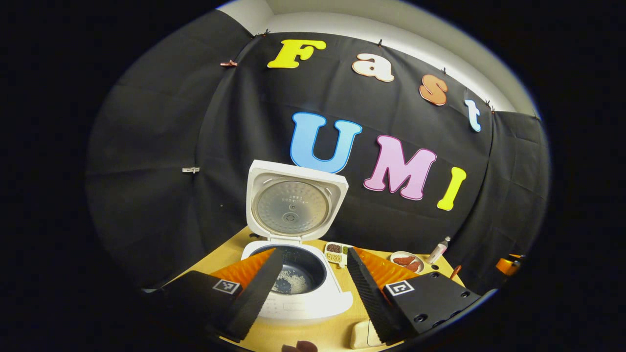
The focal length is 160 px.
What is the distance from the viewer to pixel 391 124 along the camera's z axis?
2.099 ft

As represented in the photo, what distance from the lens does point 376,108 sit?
63.3 cm

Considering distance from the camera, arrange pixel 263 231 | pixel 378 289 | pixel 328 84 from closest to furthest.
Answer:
pixel 378 289
pixel 263 231
pixel 328 84

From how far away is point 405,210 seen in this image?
2.312 ft

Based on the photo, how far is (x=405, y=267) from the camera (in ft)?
1.71

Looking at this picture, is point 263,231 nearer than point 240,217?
Yes

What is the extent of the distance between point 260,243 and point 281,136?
0.53 metres

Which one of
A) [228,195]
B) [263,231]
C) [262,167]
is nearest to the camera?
[262,167]

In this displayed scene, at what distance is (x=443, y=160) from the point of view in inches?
25.13

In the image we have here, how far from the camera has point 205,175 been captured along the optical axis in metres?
0.74

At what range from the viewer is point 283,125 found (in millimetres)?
688

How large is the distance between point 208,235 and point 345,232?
0.85 meters

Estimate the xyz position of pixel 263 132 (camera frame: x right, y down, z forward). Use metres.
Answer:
(-0.234, -0.254, 0.701)

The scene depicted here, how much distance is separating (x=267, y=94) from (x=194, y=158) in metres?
0.56

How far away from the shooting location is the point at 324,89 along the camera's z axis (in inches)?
25.04

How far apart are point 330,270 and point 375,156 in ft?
1.87

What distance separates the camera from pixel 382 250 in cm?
75.6

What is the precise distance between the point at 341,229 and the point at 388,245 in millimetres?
322

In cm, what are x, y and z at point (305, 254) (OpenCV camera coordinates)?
(-1.8, 25.6, 41.3)

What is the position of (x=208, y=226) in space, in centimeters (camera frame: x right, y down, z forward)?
(-65.4, 33.8, 78.7)

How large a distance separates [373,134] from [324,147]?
240 mm

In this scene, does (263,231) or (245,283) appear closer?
(245,283)

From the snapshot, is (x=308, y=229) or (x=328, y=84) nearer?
(x=308, y=229)
